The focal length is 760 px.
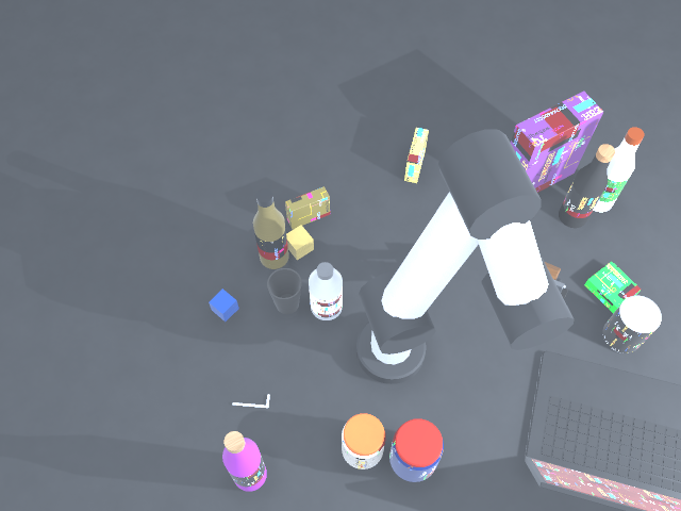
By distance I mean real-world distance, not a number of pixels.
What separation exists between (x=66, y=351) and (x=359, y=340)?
564 mm

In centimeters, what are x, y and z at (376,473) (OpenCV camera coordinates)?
(6.3, 38.7, 135.5)

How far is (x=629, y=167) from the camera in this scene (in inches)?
58.17

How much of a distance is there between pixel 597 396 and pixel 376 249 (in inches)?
20.02

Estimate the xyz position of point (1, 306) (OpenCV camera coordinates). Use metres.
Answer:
(-0.674, 0.100, 1.507)

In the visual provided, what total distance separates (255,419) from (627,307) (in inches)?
27.82

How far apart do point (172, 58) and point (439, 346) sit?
0.940 m

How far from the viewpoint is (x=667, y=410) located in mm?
1397

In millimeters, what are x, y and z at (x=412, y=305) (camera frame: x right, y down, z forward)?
(113, 78, 1202)

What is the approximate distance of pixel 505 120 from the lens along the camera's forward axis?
172.2 centimetres

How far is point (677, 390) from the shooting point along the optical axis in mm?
1415

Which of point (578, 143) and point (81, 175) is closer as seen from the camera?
point (578, 143)

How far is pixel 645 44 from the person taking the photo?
6.002ft

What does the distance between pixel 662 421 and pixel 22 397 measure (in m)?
1.179

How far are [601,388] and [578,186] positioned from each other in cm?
38.5

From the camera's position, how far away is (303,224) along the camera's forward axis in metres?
1.591

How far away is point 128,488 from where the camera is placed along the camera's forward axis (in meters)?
1.342

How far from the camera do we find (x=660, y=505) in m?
1.221

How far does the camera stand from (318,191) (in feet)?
5.085
